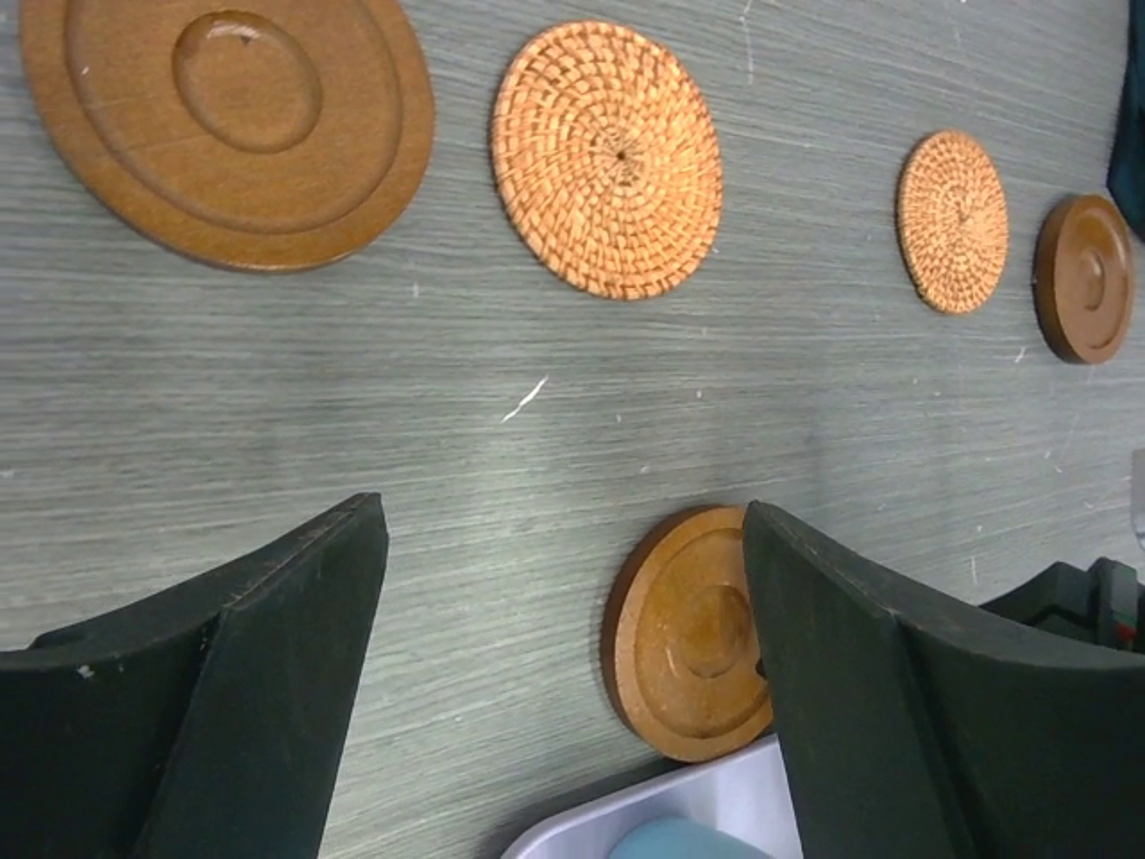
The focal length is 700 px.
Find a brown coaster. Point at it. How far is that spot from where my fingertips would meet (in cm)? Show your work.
Where the fingertips would meet: pixel (562, 512), depth ≈ 14.9 cm
Brown coaster: pixel (677, 636), depth ≈ 29.2 cm
Forward = object depth - fingertip depth = 29.2 - 14.9 = 14.3 cm
Right of the fingertips ≈ 4.6 cm
Down from the fingertips ≈ 6.8 cm
Distance = sqrt(forward^2 + right^2 + down^2) = sqrt(14.3^2 + 4.6^2 + 6.8^2) = 16.5 cm
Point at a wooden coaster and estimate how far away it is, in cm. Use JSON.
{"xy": [256, 133], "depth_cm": 20.7}
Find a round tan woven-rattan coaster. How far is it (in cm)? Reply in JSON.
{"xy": [605, 147], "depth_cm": 26.9}
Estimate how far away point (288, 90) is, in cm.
21.2
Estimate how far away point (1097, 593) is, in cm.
21.6
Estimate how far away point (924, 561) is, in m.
0.388
